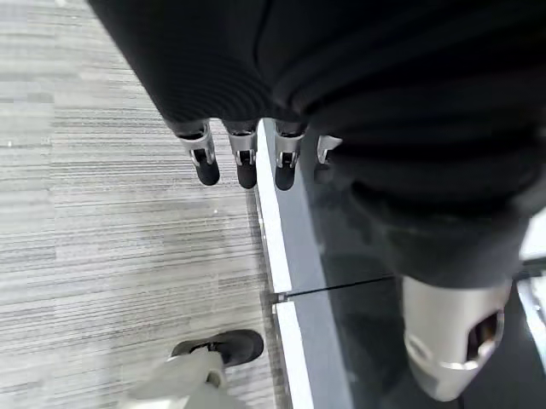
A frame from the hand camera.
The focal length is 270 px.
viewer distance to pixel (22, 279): 52.3cm.
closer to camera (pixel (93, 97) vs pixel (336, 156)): Pixel (336, 156).
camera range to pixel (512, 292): 18.6cm.
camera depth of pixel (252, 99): 7.7cm.
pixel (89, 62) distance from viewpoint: 69.5cm.
